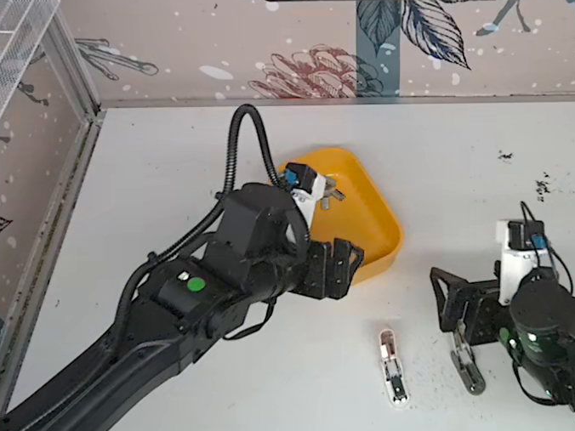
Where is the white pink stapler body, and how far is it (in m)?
(394, 373), 0.869 m
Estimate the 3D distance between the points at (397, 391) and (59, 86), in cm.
85.2
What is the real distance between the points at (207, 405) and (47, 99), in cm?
64.5
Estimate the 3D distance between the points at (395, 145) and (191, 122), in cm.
39.9
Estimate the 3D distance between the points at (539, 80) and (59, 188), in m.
0.96
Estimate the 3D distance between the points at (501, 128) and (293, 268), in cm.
65.9
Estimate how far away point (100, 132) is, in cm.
120.7
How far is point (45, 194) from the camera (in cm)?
115.8
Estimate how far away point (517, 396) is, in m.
0.67
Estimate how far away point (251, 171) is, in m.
1.13
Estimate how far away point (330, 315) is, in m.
0.96
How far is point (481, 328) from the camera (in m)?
0.67
